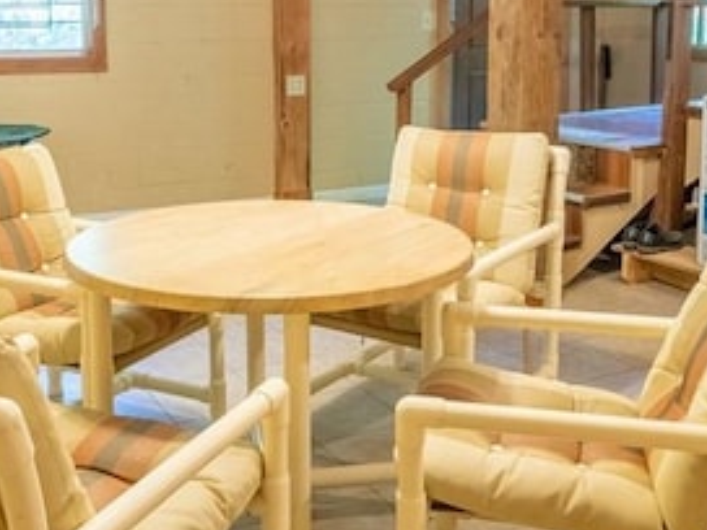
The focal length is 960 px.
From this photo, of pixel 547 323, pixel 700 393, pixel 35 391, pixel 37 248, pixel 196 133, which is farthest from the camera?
pixel 196 133

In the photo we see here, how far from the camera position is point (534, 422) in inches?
56.6

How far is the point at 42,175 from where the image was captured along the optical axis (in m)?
2.57

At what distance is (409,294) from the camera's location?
1790 mm

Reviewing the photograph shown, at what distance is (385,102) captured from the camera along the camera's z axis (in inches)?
234

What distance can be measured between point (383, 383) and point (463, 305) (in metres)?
1.12

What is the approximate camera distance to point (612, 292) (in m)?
4.17

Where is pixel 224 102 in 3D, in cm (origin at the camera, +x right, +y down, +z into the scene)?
(-73, -93, 538)

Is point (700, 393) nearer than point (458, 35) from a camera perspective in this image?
Yes

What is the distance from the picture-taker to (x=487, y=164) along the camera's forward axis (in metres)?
2.71

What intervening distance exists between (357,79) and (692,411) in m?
4.56

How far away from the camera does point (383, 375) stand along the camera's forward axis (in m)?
2.92

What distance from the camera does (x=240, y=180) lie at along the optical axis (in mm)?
5544

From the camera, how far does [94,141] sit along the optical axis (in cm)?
508

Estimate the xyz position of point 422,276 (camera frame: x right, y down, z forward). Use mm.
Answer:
(129, 18, 1843)

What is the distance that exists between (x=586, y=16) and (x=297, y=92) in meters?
1.77

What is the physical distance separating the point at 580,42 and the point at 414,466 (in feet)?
17.9

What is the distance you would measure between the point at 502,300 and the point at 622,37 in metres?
4.67

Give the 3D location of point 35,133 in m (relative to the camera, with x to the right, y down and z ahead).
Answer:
(-1.47, -0.61, 4.34)

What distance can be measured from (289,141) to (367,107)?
25.0 inches

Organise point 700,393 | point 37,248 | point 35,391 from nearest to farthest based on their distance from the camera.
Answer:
1. point 35,391
2. point 700,393
3. point 37,248

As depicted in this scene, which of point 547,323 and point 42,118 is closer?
point 547,323

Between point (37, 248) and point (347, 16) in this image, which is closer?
point (37, 248)
